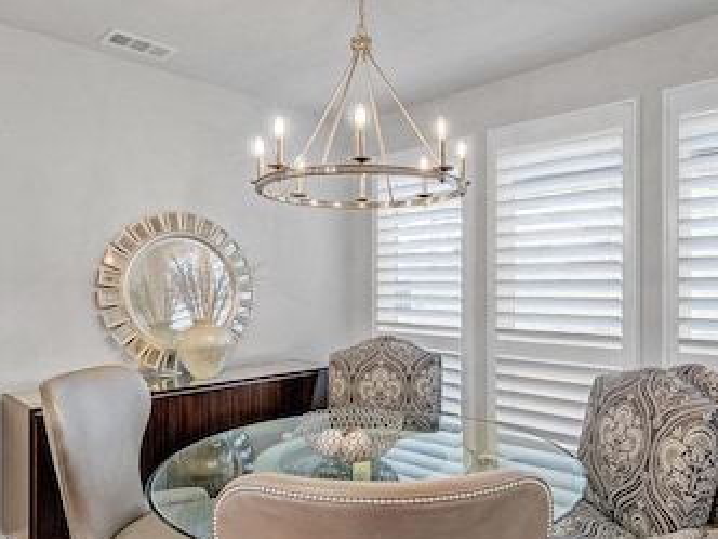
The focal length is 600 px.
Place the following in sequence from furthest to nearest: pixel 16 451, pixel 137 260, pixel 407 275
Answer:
pixel 407 275
pixel 137 260
pixel 16 451

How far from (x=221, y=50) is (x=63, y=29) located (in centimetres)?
76

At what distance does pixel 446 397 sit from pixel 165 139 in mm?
2393

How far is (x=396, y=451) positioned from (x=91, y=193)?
2.19 m

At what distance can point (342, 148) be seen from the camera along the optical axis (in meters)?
4.78

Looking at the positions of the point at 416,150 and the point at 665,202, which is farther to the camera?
the point at 416,150

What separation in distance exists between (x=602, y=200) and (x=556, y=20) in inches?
37.5

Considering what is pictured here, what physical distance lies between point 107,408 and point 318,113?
9.35ft

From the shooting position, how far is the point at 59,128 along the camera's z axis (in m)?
3.26

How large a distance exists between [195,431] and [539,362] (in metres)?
1.97

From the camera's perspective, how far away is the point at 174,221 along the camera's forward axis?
144 inches

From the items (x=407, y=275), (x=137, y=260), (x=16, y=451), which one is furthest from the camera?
(x=407, y=275)

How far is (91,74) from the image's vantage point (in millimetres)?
3366

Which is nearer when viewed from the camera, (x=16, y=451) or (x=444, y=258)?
(x=16, y=451)

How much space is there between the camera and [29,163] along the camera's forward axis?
10.4ft

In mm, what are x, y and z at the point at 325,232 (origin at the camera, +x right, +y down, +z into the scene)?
(-236, -267, 4506)

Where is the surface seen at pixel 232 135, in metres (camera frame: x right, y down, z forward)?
(-0.81, -0.86, 3.97)

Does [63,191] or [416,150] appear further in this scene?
[416,150]

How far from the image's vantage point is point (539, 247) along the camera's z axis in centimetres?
350

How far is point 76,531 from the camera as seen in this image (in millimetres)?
2069

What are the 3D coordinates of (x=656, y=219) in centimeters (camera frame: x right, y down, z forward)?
(152, -25, 302)

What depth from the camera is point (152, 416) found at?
3063 millimetres

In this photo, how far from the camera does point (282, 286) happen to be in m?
4.22
